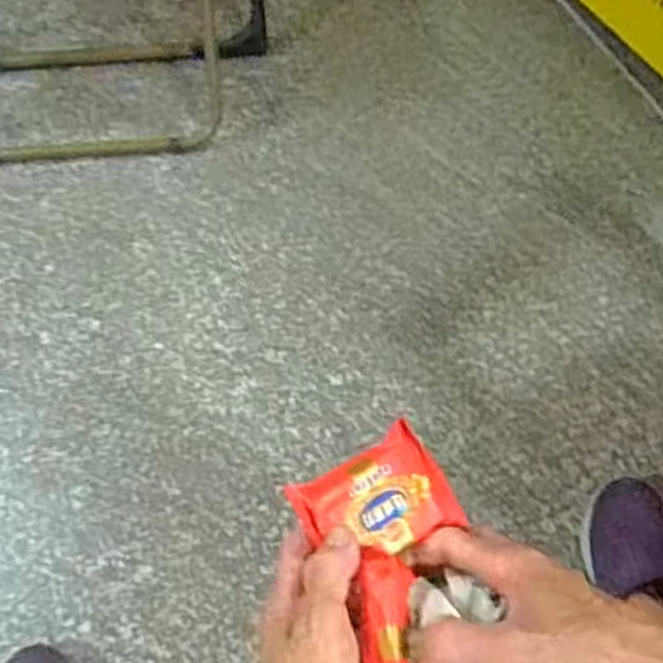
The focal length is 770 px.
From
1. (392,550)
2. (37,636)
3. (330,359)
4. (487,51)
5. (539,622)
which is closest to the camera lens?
(539,622)

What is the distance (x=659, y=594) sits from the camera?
0.727m

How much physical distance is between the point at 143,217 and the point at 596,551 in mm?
747

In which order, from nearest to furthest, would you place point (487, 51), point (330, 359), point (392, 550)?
point (392, 550) < point (330, 359) < point (487, 51)

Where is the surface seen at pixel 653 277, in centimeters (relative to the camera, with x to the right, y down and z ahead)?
(43.2, -7.3, 105.1)

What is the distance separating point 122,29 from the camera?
4.629 feet

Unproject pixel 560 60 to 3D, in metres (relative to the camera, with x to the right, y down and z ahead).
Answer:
(0.383, -0.455, 1.316)

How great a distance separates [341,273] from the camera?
105.5 centimetres

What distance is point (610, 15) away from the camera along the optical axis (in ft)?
4.331

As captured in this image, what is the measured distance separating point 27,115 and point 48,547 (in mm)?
748

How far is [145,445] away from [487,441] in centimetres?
40.6

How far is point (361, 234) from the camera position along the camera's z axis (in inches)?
43.50

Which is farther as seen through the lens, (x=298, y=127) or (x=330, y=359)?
(x=298, y=127)

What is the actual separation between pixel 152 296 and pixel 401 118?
0.500 metres

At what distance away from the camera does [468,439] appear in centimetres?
91.3

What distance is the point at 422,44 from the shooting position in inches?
53.10

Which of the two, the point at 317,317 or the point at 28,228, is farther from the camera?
the point at 28,228

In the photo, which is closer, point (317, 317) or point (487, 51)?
point (317, 317)

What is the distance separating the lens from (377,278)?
1.047 metres

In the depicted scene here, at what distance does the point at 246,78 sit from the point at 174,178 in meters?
0.245

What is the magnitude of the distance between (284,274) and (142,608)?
0.471 metres

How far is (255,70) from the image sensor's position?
1.303 metres

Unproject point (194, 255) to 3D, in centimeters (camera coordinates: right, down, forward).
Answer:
(-19.1, -10.6, 107.2)
